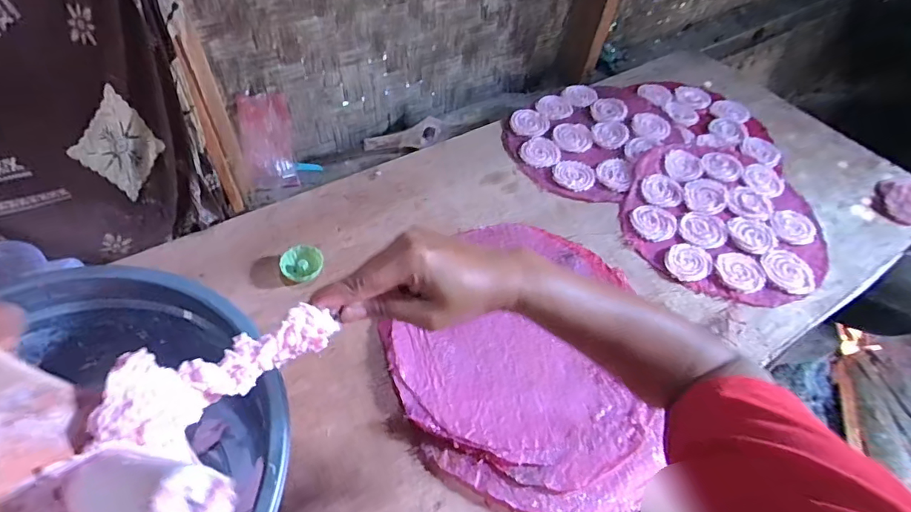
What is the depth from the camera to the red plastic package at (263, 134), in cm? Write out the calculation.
Opposite edges: (260, 93), (272, 188)
True span across the view ≈ 18.0 cm
Apparent span = √((272 - 260)² + (188 - 93)²) = 96 px
Focal length ≈ 480 px
Distance = focal length · true span / apparent span = 480 · 18.0 / 96 = 90.0 cm
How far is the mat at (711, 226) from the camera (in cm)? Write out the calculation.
Opposite edges: (620, 226), (820, 226)
True span across the view ≈ 34.9 cm
Apparent span = 820 - 620 = 200 px
Distance = focal length · true span / apparent span = 480 · 34.9 / 200 = 83.8 cm
